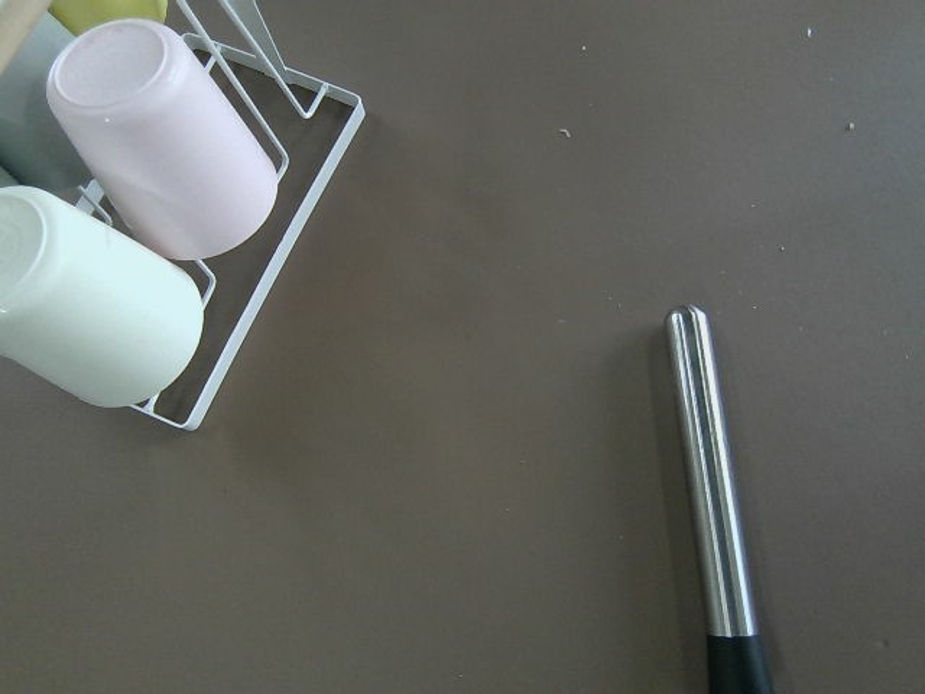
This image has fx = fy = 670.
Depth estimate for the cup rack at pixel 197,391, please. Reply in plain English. Its depth is about 39.0 cm.
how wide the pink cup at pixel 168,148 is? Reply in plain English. The pink cup at pixel 168,148: about 6.1 cm.
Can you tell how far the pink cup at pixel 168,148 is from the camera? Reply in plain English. About 26.7 cm.
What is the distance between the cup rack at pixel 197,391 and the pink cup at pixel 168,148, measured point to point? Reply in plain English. It's about 16.5 cm.
